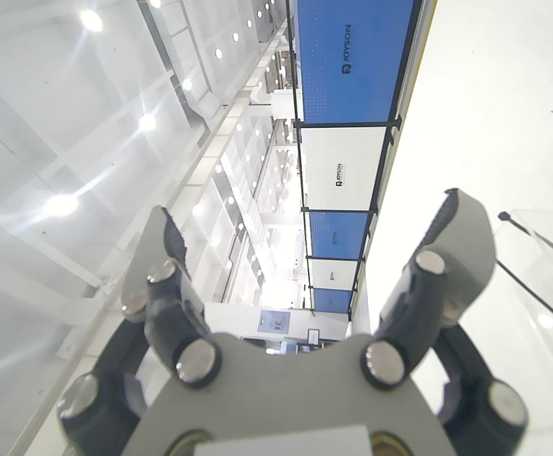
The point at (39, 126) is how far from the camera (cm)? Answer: 475.7 centimetres
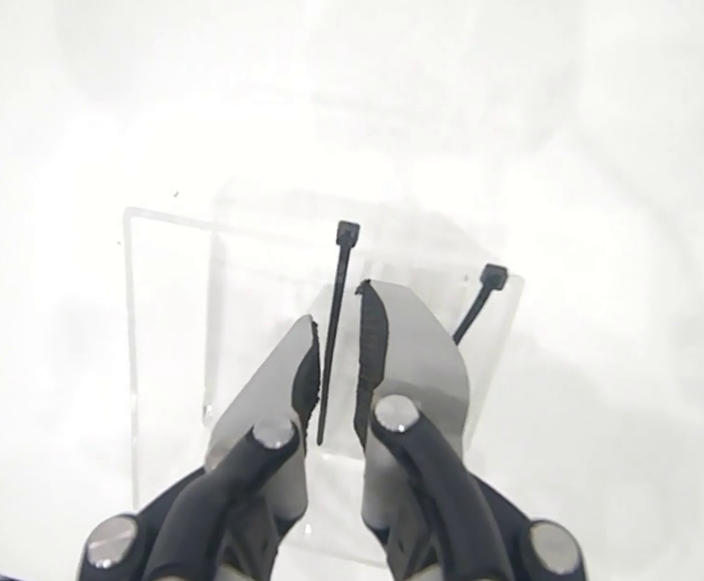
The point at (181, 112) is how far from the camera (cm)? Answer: 13.2 centimetres
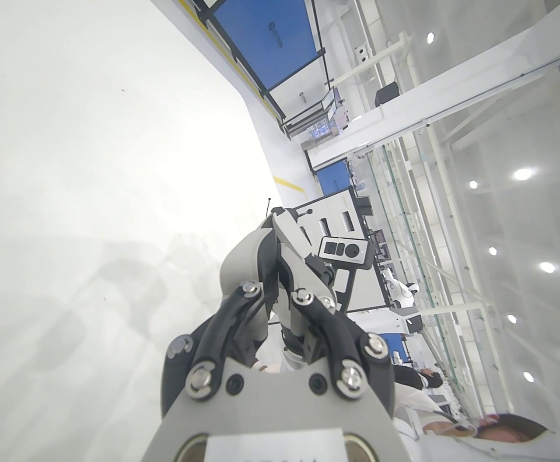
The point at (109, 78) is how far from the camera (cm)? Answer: 21.4 centimetres
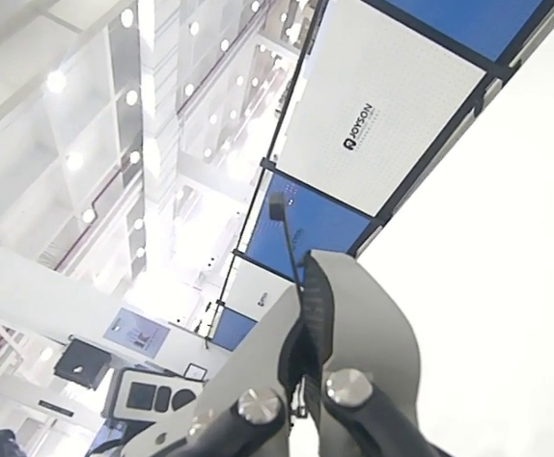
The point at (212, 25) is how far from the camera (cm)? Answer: 903.2 centimetres
